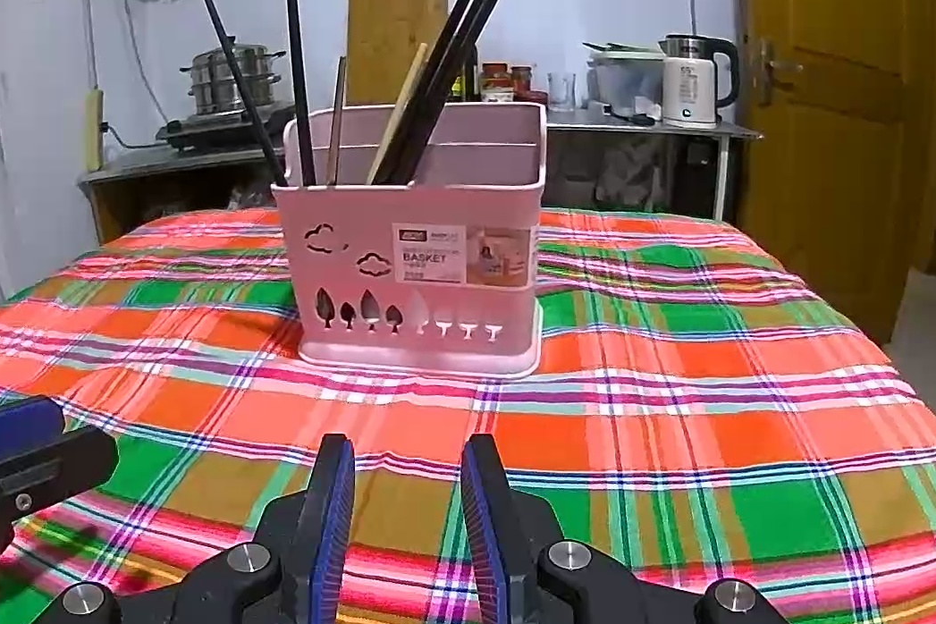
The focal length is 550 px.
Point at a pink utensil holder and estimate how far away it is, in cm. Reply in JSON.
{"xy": [418, 276], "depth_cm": 29.4}
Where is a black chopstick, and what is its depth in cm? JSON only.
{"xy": [305, 131], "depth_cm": 32.0}
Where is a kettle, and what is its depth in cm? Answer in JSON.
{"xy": [692, 99], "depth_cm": 114.3}
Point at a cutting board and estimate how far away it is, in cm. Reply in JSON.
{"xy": [394, 14], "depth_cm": 151.3}
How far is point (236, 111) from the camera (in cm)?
138.4
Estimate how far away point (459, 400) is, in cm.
28.4
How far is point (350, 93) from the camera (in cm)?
164.2
